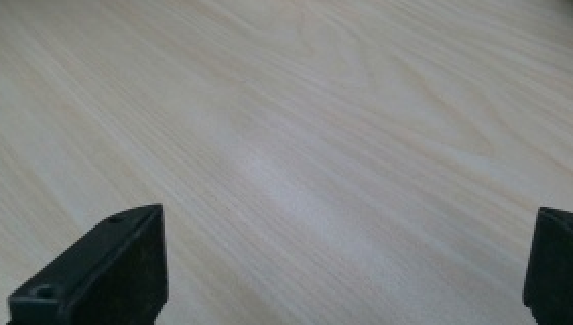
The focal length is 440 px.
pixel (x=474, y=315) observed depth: 0.135 meters
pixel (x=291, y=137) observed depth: 0.186 meters
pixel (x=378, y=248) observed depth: 0.152 meters
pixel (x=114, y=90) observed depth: 0.212 meters
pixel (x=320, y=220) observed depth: 0.161 meters
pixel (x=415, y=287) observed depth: 0.143 meters
